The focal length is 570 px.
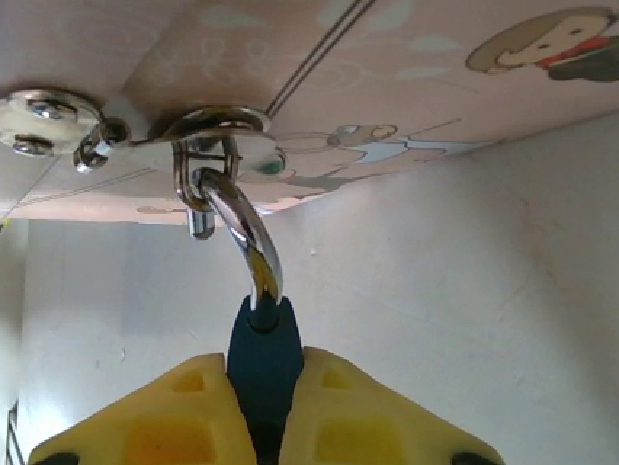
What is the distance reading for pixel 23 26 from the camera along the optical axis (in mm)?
45

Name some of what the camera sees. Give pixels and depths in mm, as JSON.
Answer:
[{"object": "silver shackle", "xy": [247, 233], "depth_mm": 82}, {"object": "padlock", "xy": [266, 353], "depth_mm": 90}]

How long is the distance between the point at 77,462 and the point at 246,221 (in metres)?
0.037

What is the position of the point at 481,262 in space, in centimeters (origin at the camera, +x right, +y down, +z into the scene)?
(3.1, 0.5, 10.7)

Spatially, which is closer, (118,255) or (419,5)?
(419,5)

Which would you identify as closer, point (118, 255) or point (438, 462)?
point (438, 462)

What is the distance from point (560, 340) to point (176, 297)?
16.5 cm

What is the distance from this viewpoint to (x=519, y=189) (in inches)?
3.96

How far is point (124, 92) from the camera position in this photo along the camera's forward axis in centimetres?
6.1

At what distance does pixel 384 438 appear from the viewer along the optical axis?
76mm

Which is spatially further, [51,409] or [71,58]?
[51,409]

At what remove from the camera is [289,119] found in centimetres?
7.7

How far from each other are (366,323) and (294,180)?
3.7 cm

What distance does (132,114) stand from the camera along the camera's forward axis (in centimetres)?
6.8

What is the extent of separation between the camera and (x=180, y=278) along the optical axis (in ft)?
0.744

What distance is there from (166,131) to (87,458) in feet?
0.137

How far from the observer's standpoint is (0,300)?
62.7 centimetres

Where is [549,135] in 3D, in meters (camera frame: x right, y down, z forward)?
(0.039, -0.016, 0.096)
